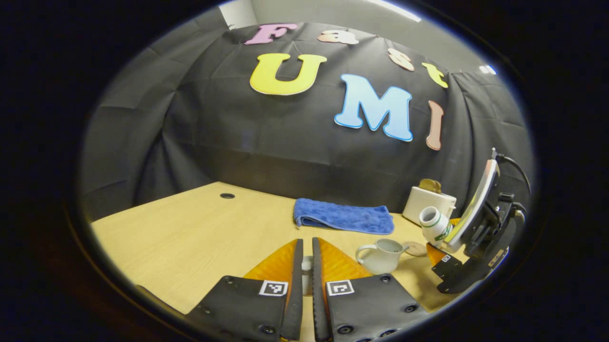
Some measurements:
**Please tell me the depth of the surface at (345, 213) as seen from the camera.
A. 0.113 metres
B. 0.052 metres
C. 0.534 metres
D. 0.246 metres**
C. 0.534 metres

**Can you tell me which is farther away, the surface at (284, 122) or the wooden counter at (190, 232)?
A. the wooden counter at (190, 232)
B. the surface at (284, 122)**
B. the surface at (284, 122)

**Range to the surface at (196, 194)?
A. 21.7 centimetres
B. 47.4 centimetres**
B. 47.4 centimetres

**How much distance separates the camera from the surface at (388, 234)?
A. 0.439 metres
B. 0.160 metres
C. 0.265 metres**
A. 0.439 metres

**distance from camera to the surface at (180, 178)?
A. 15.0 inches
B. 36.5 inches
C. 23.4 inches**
C. 23.4 inches

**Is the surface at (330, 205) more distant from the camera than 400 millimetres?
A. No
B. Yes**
B. Yes

